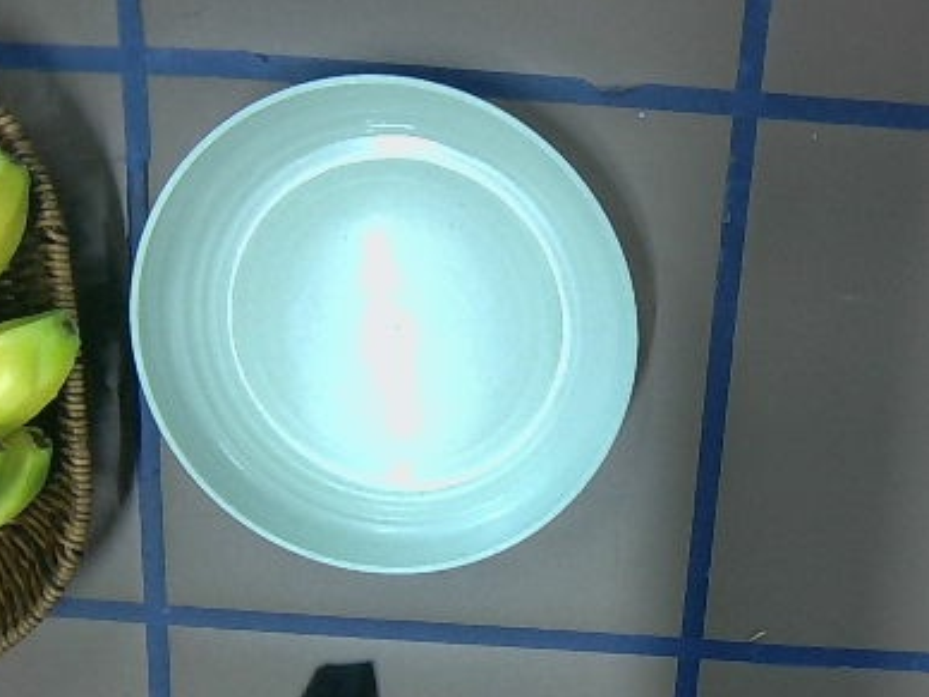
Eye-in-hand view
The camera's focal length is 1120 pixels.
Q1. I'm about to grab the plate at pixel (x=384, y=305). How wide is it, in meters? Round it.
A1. Something like 0.20 m.

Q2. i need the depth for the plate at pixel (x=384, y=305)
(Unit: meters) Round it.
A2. Estimated at 0.45 m.

